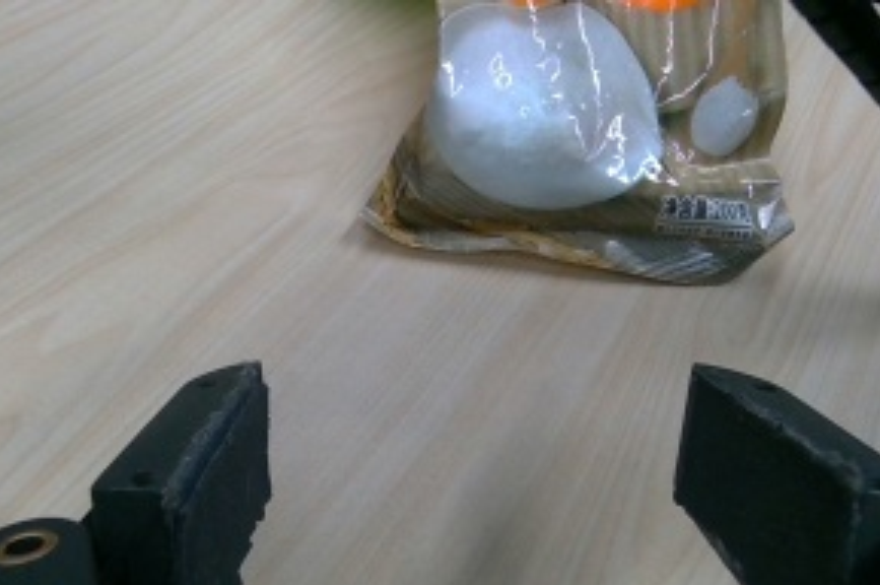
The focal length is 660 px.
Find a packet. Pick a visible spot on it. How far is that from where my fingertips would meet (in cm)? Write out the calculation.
Where the fingertips would meet: at (473, 409), depth: about 11.4 cm
Packet: at (586, 147), depth: about 21.9 cm
Ahead = object depth - fingertip depth = 21.9 - 11.4 = 10.5 cm
Right of the fingertips: about 4.6 cm
Down from the fingertips: about -8.0 cm
Straight-line distance = sqrt(ahead^2 + right^2 + down^2) = sqrt(10.5^2 + 4.6^2 + (-8.0)^2) = 14.0 cm
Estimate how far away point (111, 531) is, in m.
0.07
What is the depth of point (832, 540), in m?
0.07
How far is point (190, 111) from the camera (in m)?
0.27
